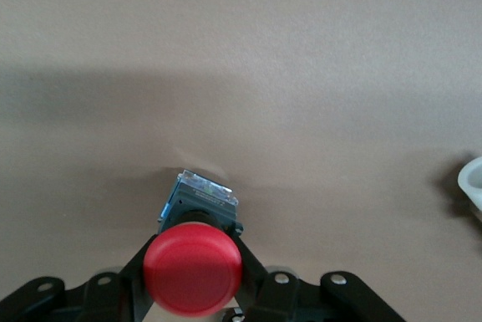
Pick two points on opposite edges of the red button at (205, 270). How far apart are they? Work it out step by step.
Physical size ≈ 3.8 cm
Endpoints: (144, 270), (241, 270)
Size in the image = 241 − 144 = 97 px
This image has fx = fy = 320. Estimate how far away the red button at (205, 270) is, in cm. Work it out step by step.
Depth = focal length × physical size / size in the image = 320 × 3.8 / 97 = 12.5 cm
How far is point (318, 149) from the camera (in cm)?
20.5
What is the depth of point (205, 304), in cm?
12.9
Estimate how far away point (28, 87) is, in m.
0.189
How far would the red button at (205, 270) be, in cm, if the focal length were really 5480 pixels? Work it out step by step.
Depth = focal length × physical size / size in the image = 5480 × 3.8 / 97 = 214.7 cm
